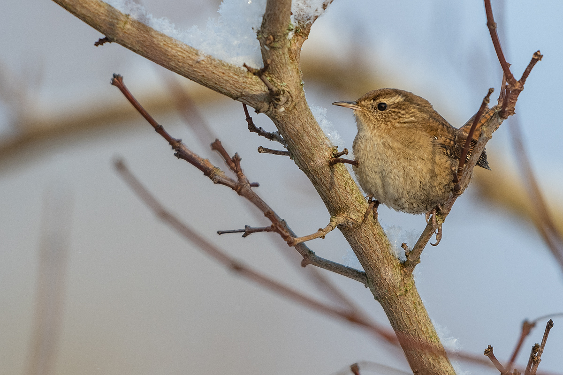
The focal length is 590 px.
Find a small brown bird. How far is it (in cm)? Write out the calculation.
Location: (406, 150)
Opposite edges: (365, 95), (444, 202)
Apparent size = sqrt((444 - 365)^2 + (202 - 95)^2) = 133 px
True size ≈ 7.9 cm
Distance = focal length * true size / apparent size = 590 * 7.9 / 133 = 35.0 cm
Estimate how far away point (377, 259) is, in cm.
29.3
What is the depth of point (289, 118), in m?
0.263
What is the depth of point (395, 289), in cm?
29.5
